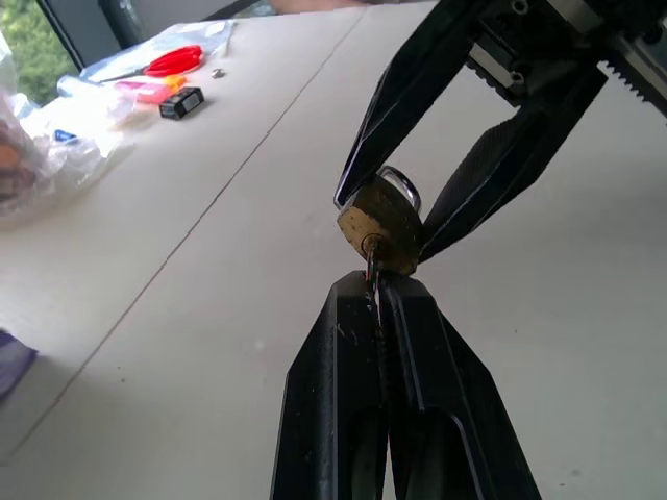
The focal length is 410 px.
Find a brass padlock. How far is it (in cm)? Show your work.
Location: (378, 219)
Endpoints: (352, 195), (417, 260)
Size in pixels = √((417 − 352)² + (260 − 195)²) = 92 px
Physical size ≈ 2.3 cm
Distance = focal length × physical size ÷ size in pixels = 410 × 2.3 ÷ 92 = 10.2 cm
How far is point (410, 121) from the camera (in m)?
0.106
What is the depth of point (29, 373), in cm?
21.3
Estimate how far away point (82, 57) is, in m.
0.828
